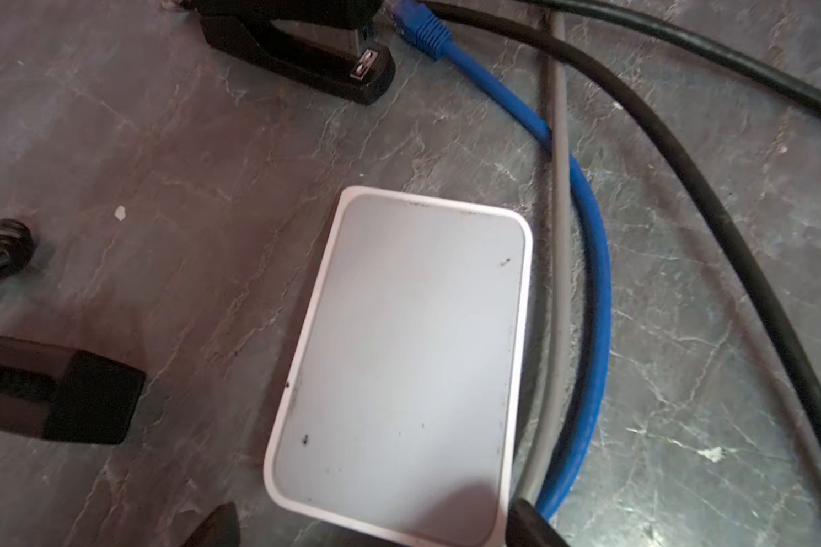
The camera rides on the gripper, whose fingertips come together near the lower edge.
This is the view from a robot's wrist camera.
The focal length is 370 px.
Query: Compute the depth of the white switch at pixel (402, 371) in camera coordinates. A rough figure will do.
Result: 0.11 m
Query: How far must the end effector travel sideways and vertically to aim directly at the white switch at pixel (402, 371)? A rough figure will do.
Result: Right: 0.01 m, then up: 0.02 m
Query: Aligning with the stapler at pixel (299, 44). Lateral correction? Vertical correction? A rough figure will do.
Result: Left: 0.03 m, then up: 0.11 m
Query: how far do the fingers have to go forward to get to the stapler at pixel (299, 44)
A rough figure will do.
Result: 0.16 m
